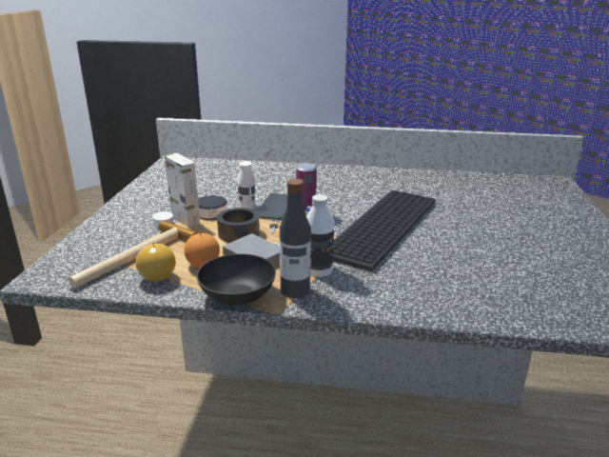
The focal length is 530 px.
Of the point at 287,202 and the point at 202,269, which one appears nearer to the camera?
the point at 287,202

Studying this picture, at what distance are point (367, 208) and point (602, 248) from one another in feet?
1.86

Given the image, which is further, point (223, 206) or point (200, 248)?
point (223, 206)

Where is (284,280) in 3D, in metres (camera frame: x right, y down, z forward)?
(-0.038, 0.100, 1.032)

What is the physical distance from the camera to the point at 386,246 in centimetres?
121.0

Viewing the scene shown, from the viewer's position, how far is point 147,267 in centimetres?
105.3

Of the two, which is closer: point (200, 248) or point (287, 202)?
point (287, 202)

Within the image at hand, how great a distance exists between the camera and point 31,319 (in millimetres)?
2353

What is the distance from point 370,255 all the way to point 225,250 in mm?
317

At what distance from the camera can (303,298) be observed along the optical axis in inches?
41.04

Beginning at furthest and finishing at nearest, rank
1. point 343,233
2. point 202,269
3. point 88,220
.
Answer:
point 88,220 → point 343,233 → point 202,269

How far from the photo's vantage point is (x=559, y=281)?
43.49 inches

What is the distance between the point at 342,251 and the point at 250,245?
203 millimetres

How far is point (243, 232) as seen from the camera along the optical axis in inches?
48.72

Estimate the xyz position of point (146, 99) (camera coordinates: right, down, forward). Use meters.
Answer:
(-0.709, -0.577, 2.389)

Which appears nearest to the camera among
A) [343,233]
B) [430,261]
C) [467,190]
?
[430,261]

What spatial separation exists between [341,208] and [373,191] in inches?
6.10

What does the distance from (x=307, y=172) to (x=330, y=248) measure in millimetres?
289

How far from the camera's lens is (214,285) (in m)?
1.06

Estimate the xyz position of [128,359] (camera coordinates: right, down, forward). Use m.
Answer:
(-0.760, 0.566, 2.312)

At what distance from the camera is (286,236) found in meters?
0.99

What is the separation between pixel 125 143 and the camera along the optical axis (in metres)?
2.50

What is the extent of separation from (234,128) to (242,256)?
2.524 ft
